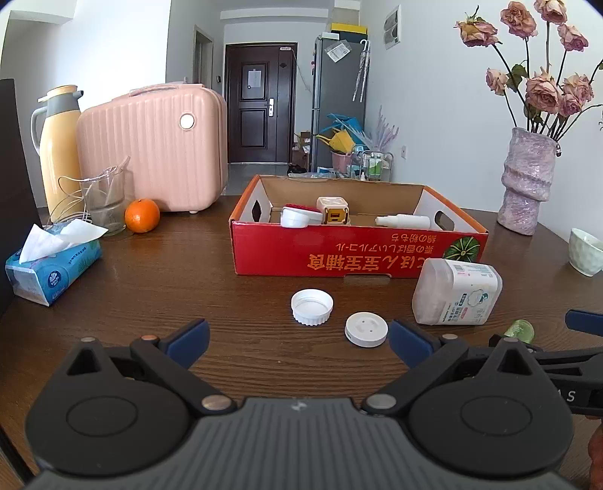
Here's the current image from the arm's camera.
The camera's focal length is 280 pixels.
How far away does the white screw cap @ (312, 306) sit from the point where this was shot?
Around 26.7 cm.
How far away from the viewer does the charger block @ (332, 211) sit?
I'd estimate 40.1 cm.
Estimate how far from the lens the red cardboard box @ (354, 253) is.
Depth: 31.7 cm.
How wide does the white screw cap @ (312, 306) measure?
I'd put it at 4.0 cm.
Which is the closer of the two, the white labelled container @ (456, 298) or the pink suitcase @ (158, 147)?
The white labelled container is closest.
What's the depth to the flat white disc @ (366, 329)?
24.8 cm.
